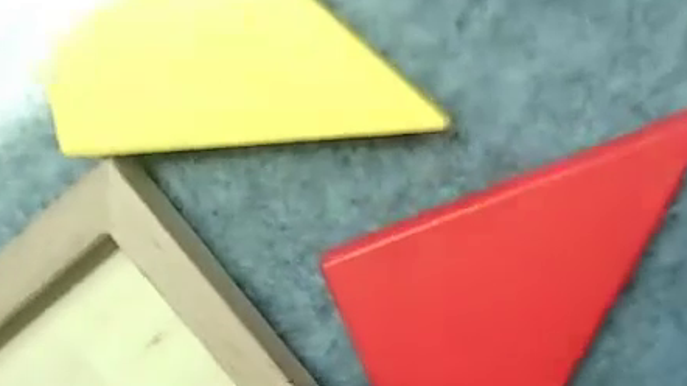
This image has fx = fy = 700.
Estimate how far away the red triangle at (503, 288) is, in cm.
12.1
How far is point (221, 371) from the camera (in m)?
0.142
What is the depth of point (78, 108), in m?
0.123
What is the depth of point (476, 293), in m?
0.121
